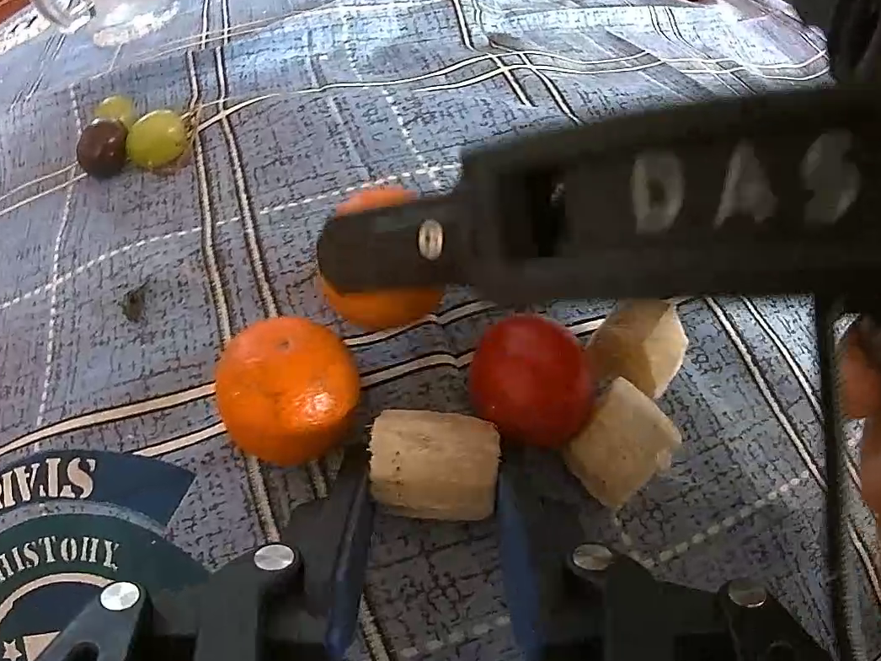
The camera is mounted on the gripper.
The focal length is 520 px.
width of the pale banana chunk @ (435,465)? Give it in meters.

Around 0.028 m across.

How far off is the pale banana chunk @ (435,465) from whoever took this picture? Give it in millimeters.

Roughly 108 mm.

